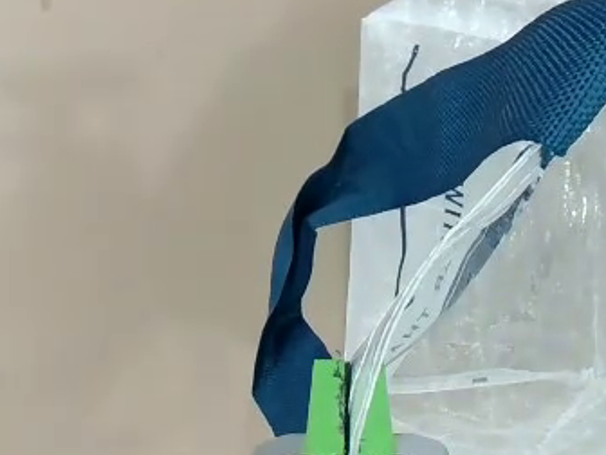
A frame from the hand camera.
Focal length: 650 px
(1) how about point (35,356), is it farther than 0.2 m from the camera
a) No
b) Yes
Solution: b)
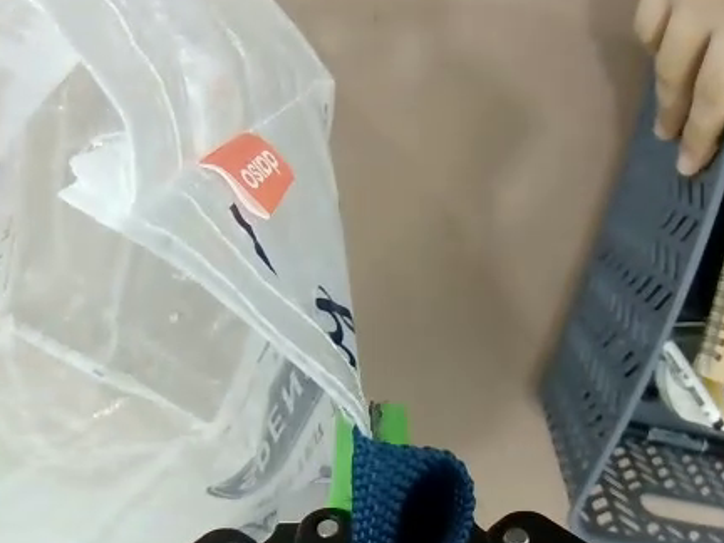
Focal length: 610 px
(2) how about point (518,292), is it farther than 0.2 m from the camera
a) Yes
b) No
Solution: a)
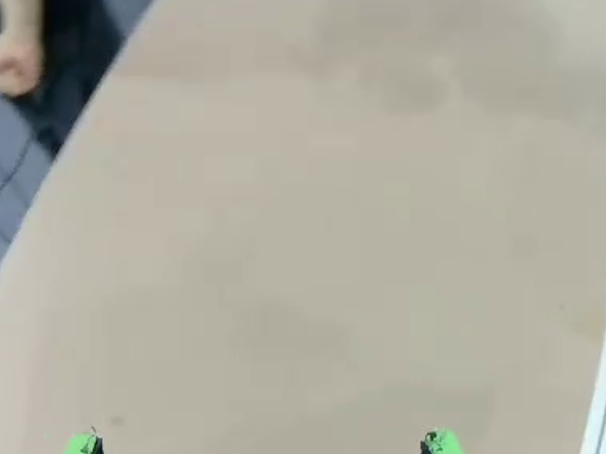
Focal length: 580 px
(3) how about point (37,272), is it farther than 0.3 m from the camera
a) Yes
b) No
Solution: a)
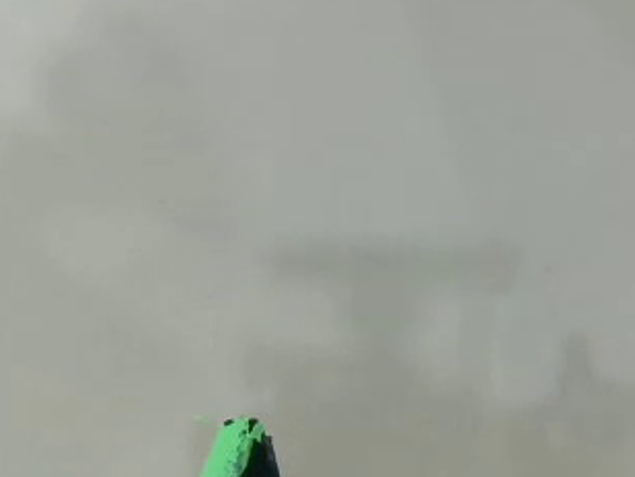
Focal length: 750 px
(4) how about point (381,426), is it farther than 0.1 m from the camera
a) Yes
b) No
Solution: a)
